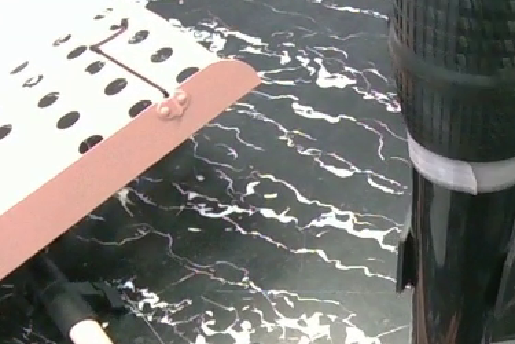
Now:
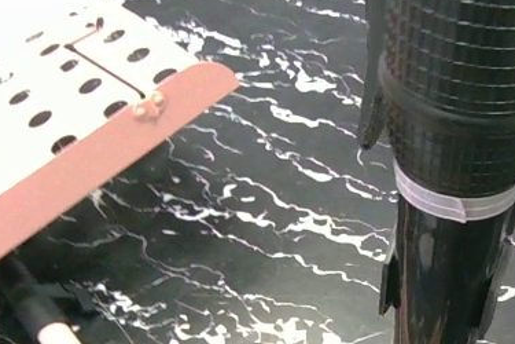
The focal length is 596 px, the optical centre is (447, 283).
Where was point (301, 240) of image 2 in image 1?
[324, 235]
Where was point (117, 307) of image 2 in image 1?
[145, 304]
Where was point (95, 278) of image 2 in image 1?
[123, 276]
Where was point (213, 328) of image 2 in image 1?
[238, 323]
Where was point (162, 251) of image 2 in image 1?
[188, 248]
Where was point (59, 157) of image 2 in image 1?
[86, 157]
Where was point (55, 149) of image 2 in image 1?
[83, 149]
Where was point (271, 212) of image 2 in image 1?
[293, 208]
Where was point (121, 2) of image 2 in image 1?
[144, 3]
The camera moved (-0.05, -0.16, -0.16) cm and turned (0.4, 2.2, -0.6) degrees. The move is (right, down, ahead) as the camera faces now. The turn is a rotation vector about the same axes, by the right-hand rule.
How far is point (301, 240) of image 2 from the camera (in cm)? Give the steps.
In image 1: (324, 235)
Lens distortion: small
With the camera's turn undone = (324, 235) rotated by (-0.4, -2.2, 0.6) degrees = (301, 237)
Parallax in y = 237 − 240 = -3 px, too small to triangulate
Depth by eye ≈ 49.0 cm
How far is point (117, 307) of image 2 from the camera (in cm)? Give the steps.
In image 1: (145, 304)
Lens distortion: small
With the camera's turn undone = (145, 304) rotated by (-0.4, -2.2, 0.6) degrees = (115, 305)
Parallax in x = 115 − 117 = -2 px, too small to triangulate
Depth by eye ≈ 43.9 cm
